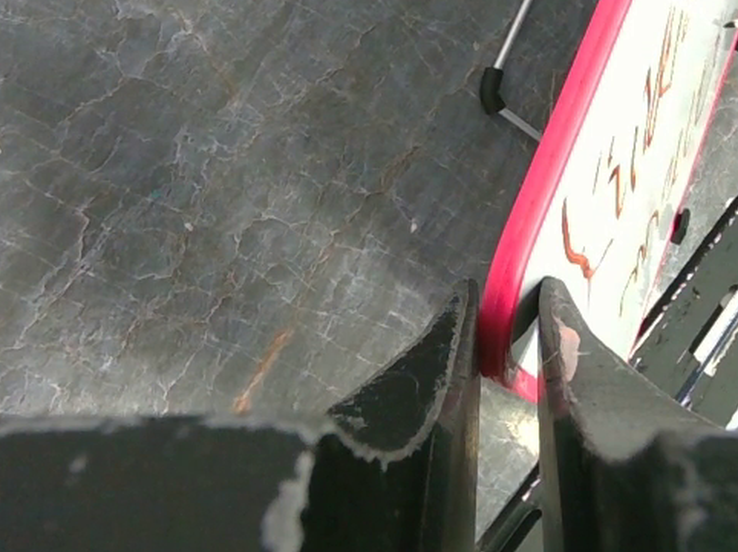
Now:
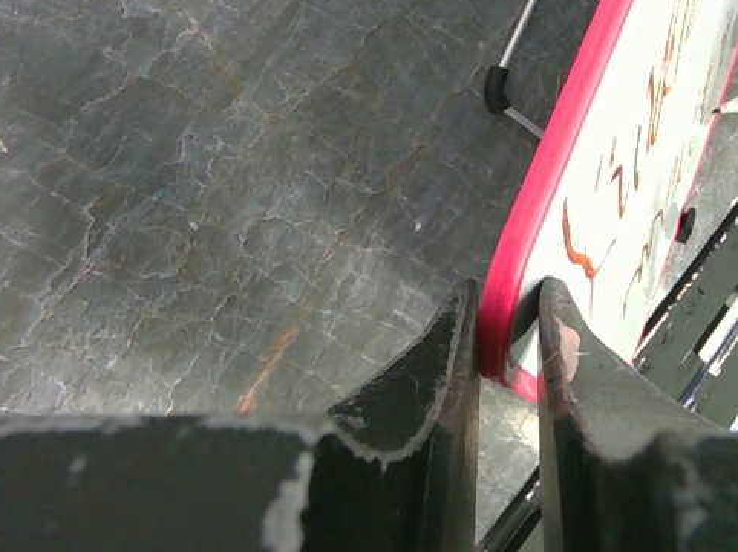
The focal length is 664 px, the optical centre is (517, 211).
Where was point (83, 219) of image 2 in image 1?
[77, 220]
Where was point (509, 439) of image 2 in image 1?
[505, 440]
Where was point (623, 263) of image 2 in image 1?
[620, 264]
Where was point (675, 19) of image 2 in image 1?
[670, 18]
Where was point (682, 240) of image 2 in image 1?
[676, 241]
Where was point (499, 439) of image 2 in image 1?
[496, 440]
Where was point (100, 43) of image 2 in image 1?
[94, 44]
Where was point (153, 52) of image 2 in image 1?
[148, 53]
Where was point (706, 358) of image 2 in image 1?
[701, 358]
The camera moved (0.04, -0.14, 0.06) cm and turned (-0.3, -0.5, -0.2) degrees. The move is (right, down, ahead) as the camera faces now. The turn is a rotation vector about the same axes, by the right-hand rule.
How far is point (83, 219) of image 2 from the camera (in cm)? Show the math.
In image 1: (77, 220)
Lens distortion: small
With the camera's turn undone = (77, 220) rotated by (0.3, 0.5, 0.2) degrees = (85, 215)
Parallax in y = 215 - 219 = -4 px, too small to triangulate
Depth: about 25.8 cm
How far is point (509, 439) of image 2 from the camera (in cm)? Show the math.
In image 1: (505, 440)
Lens distortion: small
With the camera's turn undone = (505, 440) rotated by (0.3, 0.5, 0.2) degrees = (510, 436)
Parallax in y = 436 - 439 = -3 px, too small to triangulate
Depth: about 37.9 cm
